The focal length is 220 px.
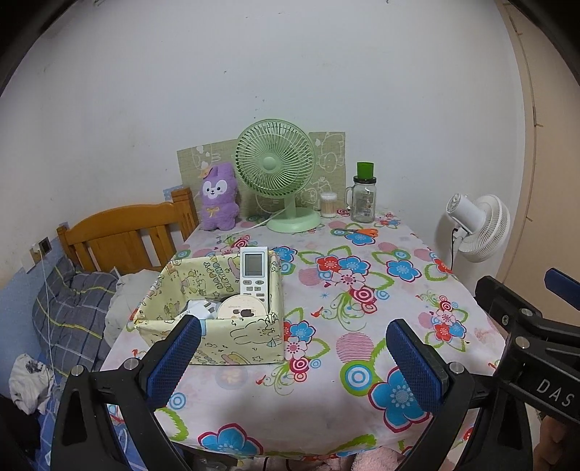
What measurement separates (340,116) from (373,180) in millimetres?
259

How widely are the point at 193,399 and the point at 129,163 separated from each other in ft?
2.869

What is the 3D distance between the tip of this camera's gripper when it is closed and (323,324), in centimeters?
23.0

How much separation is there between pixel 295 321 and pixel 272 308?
0.393 ft

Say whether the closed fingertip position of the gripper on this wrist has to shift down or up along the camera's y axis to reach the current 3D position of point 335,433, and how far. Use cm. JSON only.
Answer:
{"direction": "down", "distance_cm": 17.0}

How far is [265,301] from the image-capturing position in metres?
0.337

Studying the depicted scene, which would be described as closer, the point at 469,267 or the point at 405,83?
the point at 405,83

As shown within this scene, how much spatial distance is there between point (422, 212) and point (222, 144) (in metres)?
0.820

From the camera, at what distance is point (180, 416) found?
204 mm

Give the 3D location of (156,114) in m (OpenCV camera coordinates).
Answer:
(-0.497, -0.509, 0.585)

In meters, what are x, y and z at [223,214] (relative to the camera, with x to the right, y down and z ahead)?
(-0.220, -0.124, 0.687)

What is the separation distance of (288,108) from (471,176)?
0.832 m

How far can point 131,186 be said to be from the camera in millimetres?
712

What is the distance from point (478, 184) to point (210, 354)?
1176 mm

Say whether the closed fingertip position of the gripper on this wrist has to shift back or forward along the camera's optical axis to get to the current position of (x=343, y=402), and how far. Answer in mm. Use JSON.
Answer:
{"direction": "forward", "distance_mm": 94}

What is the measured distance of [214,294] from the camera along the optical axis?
1.274 feet

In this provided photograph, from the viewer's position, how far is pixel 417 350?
0.076 m

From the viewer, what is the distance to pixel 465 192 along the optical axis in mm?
755

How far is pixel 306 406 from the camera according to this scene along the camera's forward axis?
225 millimetres

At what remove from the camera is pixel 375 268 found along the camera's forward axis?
463 millimetres

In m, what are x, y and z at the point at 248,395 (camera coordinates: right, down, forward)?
(-0.056, 0.184, 0.242)

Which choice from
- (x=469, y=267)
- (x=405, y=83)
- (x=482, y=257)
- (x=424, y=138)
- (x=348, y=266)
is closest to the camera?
(x=348, y=266)

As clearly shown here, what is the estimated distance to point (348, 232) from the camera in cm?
62.6

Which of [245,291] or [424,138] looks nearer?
[245,291]

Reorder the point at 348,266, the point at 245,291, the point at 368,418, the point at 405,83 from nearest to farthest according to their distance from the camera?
the point at 368,418, the point at 245,291, the point at 348,266, the point at 405,83

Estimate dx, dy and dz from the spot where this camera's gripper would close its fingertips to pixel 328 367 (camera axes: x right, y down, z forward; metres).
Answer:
(0.050, 0.120, 0.142)

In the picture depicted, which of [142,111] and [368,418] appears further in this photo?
[142,111]
